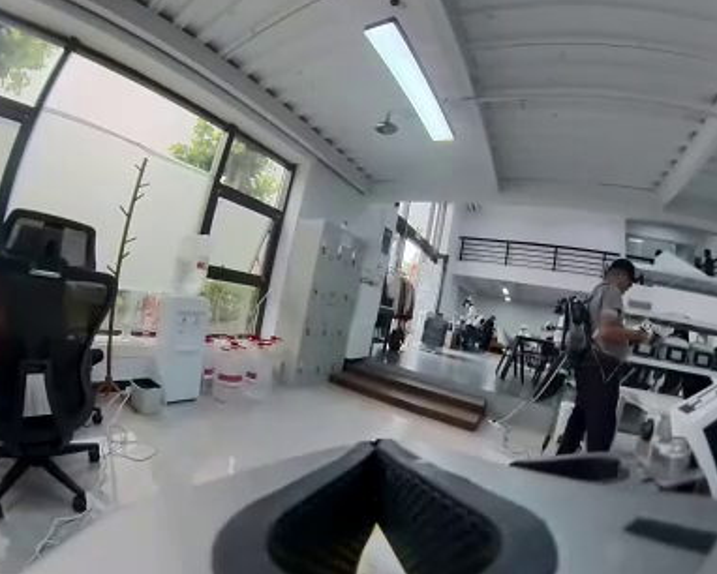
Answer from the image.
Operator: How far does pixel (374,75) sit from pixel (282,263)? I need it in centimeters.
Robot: They're about 216.7cm apart.
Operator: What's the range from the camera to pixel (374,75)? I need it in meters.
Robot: Its depth is about 2.108m.
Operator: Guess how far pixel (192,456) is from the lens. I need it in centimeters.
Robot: That's 136.4cm.
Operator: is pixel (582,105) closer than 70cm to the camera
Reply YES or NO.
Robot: NO
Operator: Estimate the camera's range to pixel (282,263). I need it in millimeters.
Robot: I'd say 3275mm.
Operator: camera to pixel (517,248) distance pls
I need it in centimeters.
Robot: It's 533.7cm away.
